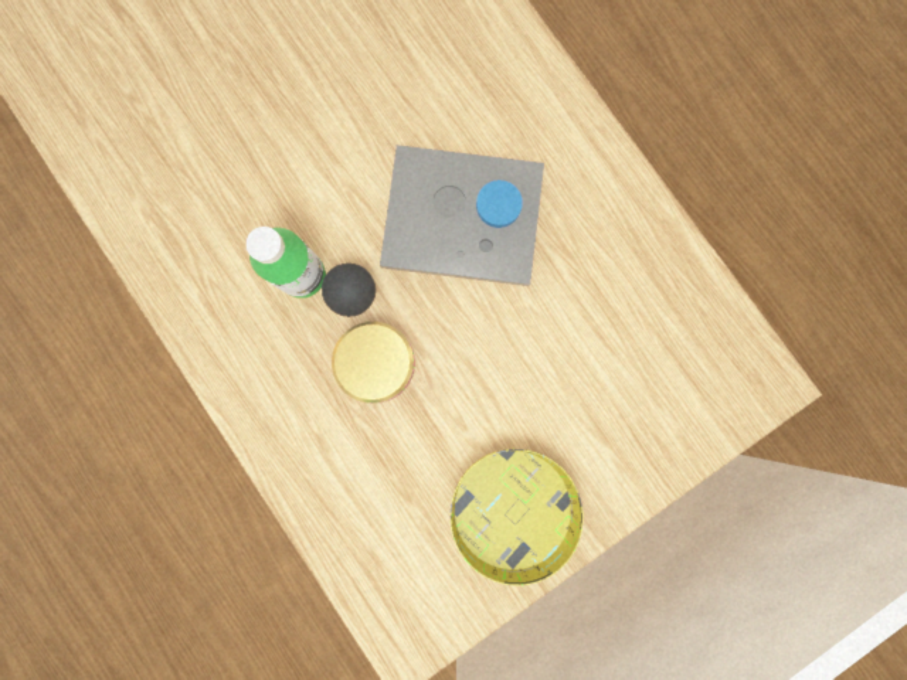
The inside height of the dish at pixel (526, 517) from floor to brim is 39 millimeters.
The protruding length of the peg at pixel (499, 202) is 12 millimeters.
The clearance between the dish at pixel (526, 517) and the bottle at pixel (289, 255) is 248 millimeters.
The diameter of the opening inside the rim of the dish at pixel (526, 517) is 130 millimeters.
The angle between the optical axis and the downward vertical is 5 deg.
